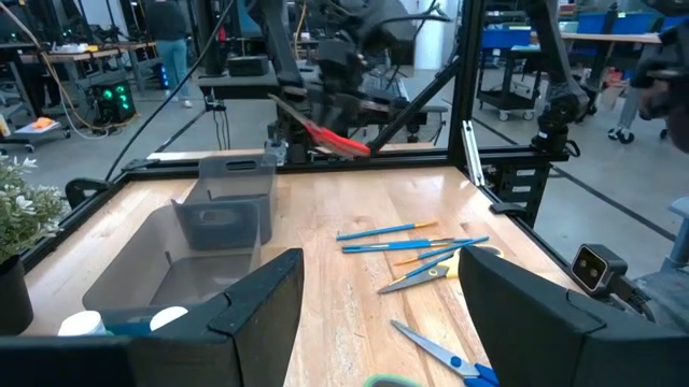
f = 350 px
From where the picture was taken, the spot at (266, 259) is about 0.49 m away.
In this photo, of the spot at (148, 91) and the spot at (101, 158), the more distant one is the spot at (148, 91).
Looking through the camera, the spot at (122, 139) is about 3.58 m away.
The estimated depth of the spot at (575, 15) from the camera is 3.83 m.
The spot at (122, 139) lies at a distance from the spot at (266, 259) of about 3.86 m.
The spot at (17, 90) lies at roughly 3.52 m from the camera.
